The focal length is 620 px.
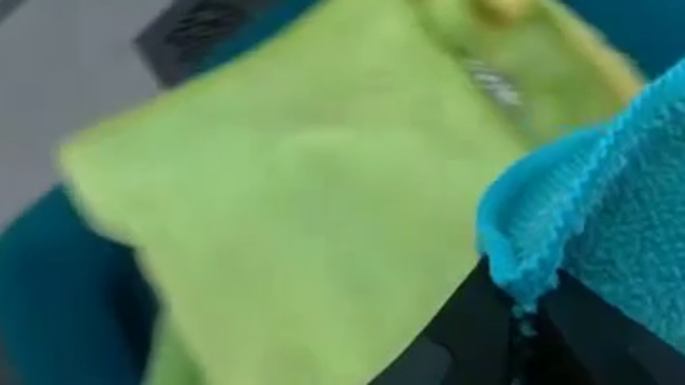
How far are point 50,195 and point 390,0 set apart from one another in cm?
15.3

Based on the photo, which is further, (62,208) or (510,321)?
(62,208)

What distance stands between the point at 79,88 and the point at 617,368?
167.7 centimetres

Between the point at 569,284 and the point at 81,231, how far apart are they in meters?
0.239

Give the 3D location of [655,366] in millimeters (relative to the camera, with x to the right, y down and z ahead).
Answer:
(33, 18, 61)

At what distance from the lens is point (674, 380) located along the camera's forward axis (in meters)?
0.057

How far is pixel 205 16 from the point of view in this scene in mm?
691

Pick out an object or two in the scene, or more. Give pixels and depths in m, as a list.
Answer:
- tray [48,303]: 0.278 m

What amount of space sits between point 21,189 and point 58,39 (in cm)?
38.2

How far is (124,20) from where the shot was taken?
62.07 inches

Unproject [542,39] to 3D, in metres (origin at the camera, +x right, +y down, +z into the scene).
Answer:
(0.065, -0.050, 0.190)

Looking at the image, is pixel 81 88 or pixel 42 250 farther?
pixel 81 88

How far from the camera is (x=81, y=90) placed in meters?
1.582

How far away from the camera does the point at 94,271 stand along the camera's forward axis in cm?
29.8

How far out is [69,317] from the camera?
284mm

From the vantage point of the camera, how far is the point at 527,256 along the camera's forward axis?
94 millimetres

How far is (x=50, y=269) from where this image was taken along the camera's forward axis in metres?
0.281
